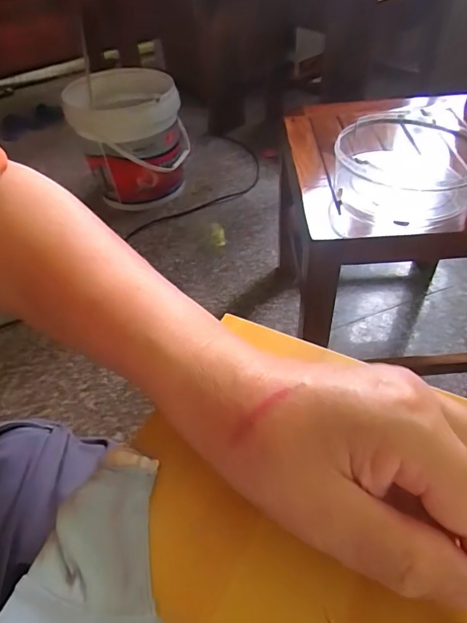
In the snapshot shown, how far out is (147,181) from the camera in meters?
1.302

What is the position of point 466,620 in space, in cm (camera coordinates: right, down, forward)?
(8.5, 11.3, 14.6)

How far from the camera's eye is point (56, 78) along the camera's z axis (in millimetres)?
2207

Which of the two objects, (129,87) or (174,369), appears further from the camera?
(129,87)

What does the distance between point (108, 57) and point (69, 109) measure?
139.3 centimetres

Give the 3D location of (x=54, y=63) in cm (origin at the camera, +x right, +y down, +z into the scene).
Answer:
(-86.2, -119.7, 212.4)

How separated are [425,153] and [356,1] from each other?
864 millimetres

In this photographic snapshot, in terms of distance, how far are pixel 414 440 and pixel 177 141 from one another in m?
1.297

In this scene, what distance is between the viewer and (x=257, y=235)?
4.039ft

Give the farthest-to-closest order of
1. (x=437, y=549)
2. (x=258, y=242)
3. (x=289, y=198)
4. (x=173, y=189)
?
(x=173, y=189) → (x=258, y=242) → (x=289, y=198) → (x=437, y=549)

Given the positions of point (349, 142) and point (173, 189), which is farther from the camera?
point (173, 189)

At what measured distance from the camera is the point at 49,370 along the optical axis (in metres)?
0.933

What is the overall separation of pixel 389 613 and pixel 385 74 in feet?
6.390

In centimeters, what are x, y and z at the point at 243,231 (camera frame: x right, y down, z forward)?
(3.0, -23.7, 125.5)

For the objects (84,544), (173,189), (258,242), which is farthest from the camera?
(173,189)

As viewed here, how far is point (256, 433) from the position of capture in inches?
5.42

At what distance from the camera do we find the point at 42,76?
2.213m

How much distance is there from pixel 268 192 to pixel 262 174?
15.8cm

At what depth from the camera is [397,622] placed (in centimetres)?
14.9

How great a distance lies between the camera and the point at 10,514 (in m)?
0.269

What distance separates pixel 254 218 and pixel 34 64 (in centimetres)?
162.0

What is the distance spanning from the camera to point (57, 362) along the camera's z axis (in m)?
0.945

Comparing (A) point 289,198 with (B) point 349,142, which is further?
(A) point 289,198
